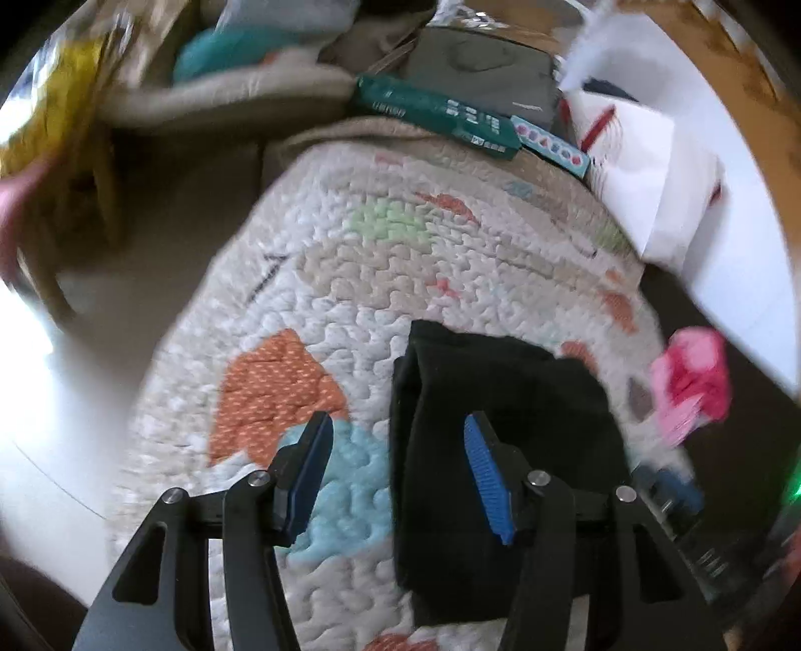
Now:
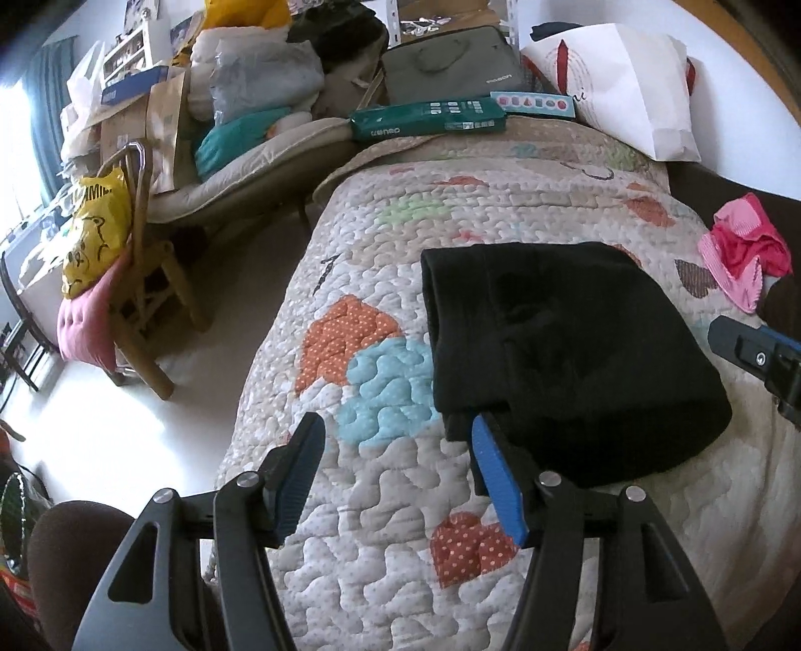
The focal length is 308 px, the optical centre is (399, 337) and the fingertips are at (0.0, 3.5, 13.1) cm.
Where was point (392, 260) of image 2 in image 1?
[353, 294]
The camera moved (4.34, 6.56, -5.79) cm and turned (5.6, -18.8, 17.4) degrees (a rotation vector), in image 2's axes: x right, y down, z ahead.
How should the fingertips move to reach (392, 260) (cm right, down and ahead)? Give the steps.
Same point in image 1: (353, 294)
Lens distortion: small
Corrected for the turn = (353, 294) rotated by (-5.6, 18.8, -17.4) degrees = (447, 324)
Parallax in y = 324 - 260 = 64 px
Pixels from centre = 324 - 337 = -13 px
Depth = (focal length * move down - pixels from centre * move ahead) / parallax = (308 * 6.56 - (-13) * (-5.79)) / 64 = (2020.48 - 75.27) / 64 = 1945.21 / 64 = 30.4 cm
Right of the camera = (x - centre x) * depth / focal length = (392 - 399) * 30.4 / 308 = -0.7 cm
Down from the camera = (y - centre y) * depth / focal length = (260 - 337) * 30.4 / 308 = -7.6 cm
From the fingertips = (right, down, depth) - fingertips = (-0.7, -7.6, 30.4) - (0.0, 3.5, 13.1) = (-0.7, -11.1, 17.3) cm
Between the fingers? no
